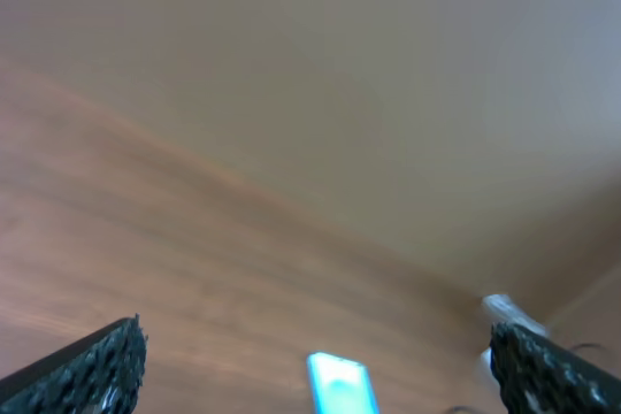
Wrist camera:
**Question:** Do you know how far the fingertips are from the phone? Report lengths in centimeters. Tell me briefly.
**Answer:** Roughly 31.6 centimetres.

